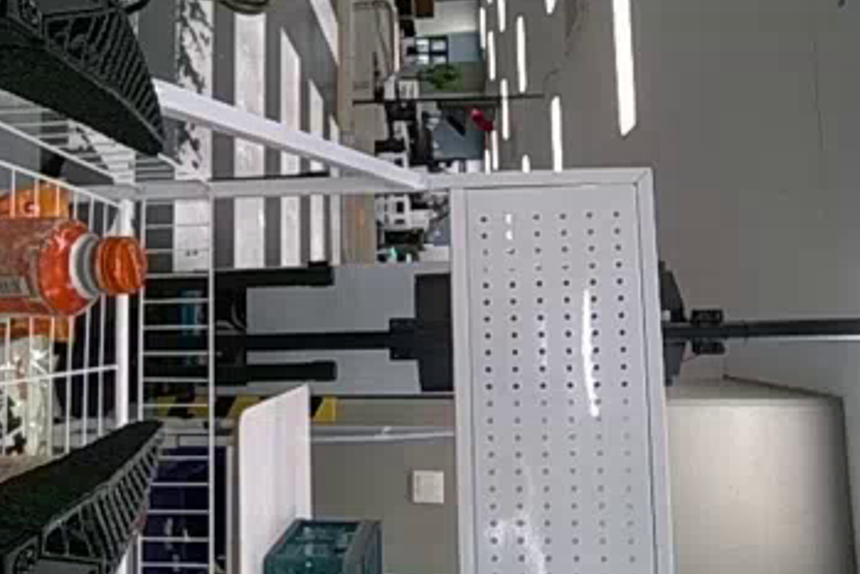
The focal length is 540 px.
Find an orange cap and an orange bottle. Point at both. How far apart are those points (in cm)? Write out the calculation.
Orange cap: pixel (119, 252), depth ≈ 33.2 cm
Orange bottle: pixel (13, 267), depth ≈ 31.9 cm
Gap in the image plane ≈ 5.9 cm
Depth gap = 33.2 − 31.9 = 1.3 cm
Distance = √(gap in the image plane² + depth gap²) = √(5.9² + 1.3²) = 6.0 cm
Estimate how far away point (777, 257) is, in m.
2.324
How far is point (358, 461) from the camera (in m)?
2.139
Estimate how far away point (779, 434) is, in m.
1.956
